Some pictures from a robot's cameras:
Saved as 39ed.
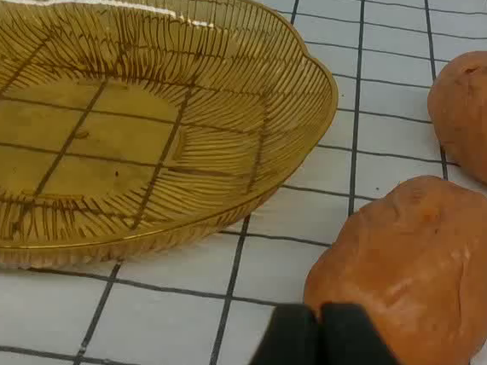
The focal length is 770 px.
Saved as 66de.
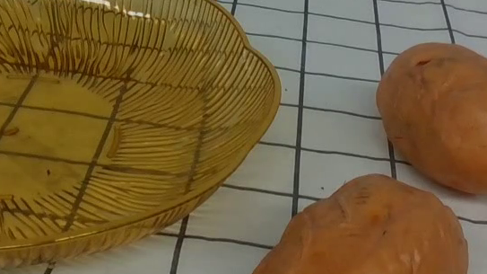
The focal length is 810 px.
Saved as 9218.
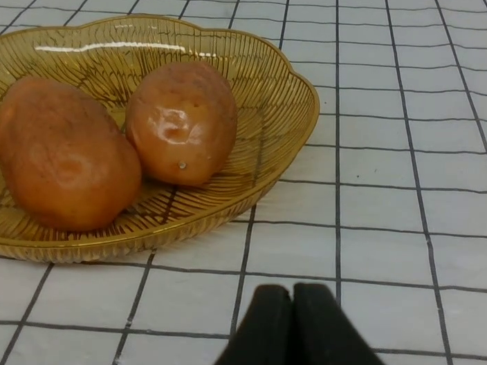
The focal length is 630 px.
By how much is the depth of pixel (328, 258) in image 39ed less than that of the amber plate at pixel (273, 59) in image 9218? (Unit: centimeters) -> 15.2 centimeters
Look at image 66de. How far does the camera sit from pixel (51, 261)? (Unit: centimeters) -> 32.6 centimeters
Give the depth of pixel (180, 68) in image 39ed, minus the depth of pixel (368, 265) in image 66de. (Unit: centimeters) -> 19.5 centimeters
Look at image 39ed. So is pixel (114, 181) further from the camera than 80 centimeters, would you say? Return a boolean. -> false
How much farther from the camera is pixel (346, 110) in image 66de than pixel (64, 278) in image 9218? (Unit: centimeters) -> 13.2 centimeters
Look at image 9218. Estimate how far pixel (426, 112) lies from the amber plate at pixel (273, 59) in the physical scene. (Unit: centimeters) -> 11.7 centimeters
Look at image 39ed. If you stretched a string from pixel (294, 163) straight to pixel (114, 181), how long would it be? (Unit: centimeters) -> 9.3 centimeters
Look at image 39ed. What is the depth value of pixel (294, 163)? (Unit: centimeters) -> 33.3 centimeters
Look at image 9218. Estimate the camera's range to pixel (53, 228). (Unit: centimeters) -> 34.1 centimeters
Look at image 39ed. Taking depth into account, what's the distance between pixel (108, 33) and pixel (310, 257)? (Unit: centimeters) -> 21.0 centimeters
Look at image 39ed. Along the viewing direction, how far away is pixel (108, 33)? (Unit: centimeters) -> 47.0 centimeters
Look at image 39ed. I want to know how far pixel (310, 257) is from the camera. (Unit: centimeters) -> 34.2 centimeters
